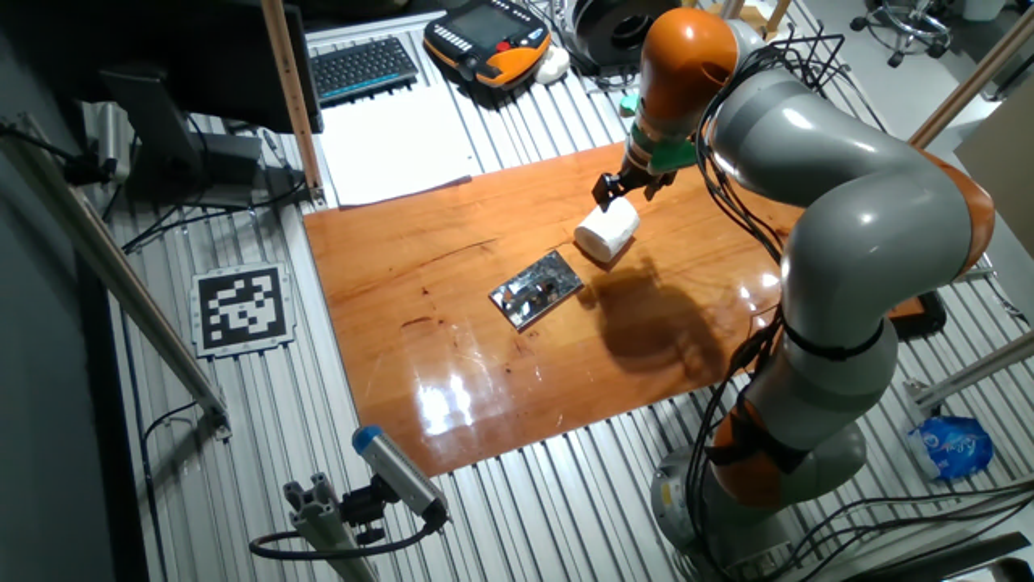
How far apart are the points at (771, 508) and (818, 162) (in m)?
0.454
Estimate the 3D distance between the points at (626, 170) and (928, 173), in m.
0.549
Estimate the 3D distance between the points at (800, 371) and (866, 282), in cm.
18.1
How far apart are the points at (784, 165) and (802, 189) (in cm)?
3.8
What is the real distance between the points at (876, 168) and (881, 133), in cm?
5.4
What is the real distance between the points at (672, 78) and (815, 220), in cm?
33.5
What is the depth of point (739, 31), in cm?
99.4
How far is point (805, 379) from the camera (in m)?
0.851
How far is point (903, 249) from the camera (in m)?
0.691
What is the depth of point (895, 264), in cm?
69.4
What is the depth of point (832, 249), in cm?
70.4
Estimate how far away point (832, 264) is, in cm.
70.4
